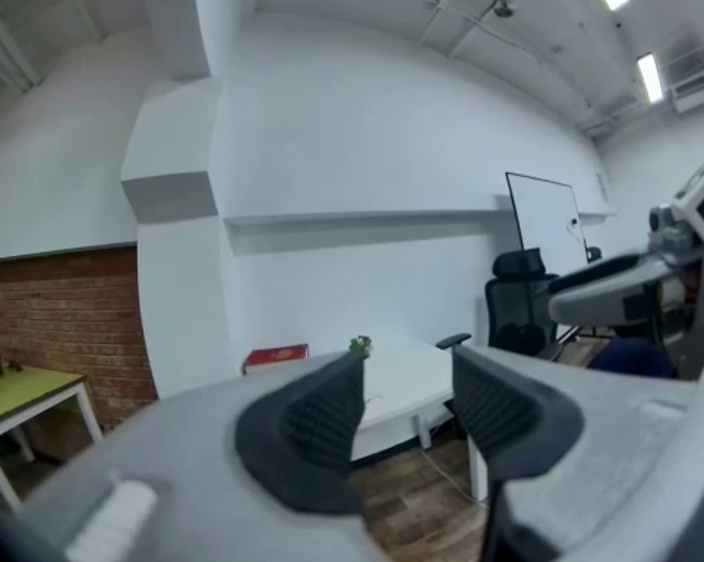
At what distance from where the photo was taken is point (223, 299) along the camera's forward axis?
852mm

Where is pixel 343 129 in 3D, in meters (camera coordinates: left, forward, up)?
(0.074, 0.981, 0.772)

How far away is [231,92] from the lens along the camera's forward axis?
845 millimetres

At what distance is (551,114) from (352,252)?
3.09m

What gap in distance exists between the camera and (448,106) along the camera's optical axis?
3.751ft

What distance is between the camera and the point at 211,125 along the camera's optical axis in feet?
2.29

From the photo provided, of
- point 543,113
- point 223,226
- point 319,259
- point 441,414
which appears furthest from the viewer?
point 543,113

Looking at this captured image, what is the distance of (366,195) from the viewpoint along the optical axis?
1007 mm

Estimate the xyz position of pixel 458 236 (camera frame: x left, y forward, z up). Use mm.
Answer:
(-688, 1292, 279)

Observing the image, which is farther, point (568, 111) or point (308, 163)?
point (568, 111)

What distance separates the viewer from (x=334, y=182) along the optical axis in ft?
3.19

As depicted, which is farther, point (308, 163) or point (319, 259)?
point (319, 259)

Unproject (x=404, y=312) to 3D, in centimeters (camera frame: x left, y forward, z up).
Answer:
(-28.7, 120.9, -18.0)

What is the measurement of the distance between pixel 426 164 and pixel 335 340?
107.9 centimetres

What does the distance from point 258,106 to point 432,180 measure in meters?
1.01

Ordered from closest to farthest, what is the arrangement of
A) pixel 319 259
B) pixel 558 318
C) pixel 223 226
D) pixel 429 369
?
pixel 558 318 < pixel 429 369 < pixel 223 226 < pixel 319 259

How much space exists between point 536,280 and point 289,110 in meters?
1.57

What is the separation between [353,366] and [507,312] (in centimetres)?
132.2

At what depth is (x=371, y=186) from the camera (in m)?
1.01

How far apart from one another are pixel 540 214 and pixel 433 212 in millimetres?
832

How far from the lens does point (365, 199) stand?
1.00 metres

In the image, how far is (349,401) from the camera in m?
0.10

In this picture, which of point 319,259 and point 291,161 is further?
point 319,259
